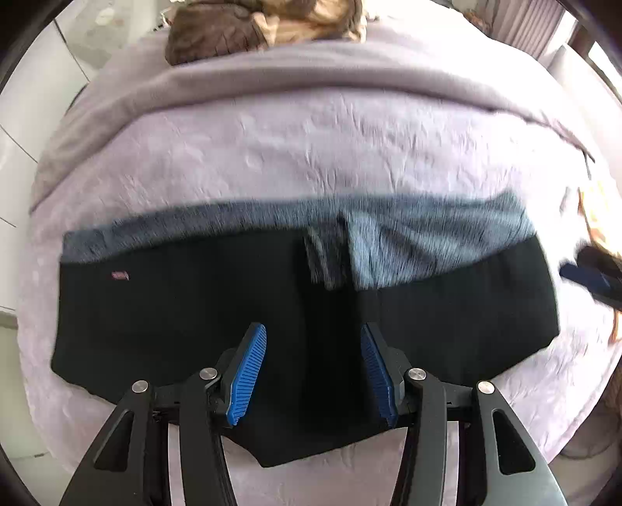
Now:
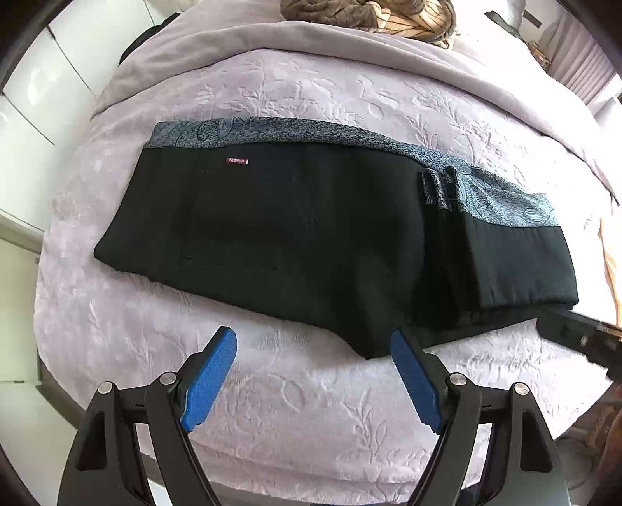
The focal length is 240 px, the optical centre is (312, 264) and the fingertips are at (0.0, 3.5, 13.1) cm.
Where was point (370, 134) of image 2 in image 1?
[227, 214]
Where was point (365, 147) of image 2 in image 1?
[220, 235]
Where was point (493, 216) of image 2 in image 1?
[422, 266]
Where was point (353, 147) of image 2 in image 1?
[209, 238]
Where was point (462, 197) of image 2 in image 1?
[361, 262]
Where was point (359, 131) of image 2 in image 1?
[218, 212]
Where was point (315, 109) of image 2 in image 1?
[182, 185]
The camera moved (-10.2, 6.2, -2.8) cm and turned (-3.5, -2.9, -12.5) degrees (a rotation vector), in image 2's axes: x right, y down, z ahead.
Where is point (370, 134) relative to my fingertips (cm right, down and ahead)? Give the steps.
Match in image 1: (227, 214)
Lens distortion: too large to triangulate
Depth ≈ 21.9 cm
Right of the camera ≈ 6.1 cm
Down from the camera ≈ -13.5 cm
From the fingertips = (right, down, depth) - fingertips = (6.1, -13.5, 21.9) - (0.0, 3.5, 13.1) = (6.1, -17.0, 8.8) cm
Between the fingers? no
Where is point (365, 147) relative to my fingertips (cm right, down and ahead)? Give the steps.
Match in image 1: (220, 235)
Lens distortion: too large to triangulate
Depth ≈ 21.4 cm
Right of the camera ≈ 5.3 cm
Down from the camera ≈ -11.6 cm
From the fingertips = (right, down, depth) - fingertips = (5.3, -11.6, 21.4) - (0.0, 3.5, 13.1) = (5.3, -15.1, 8.3) cm
Between the fingers? no
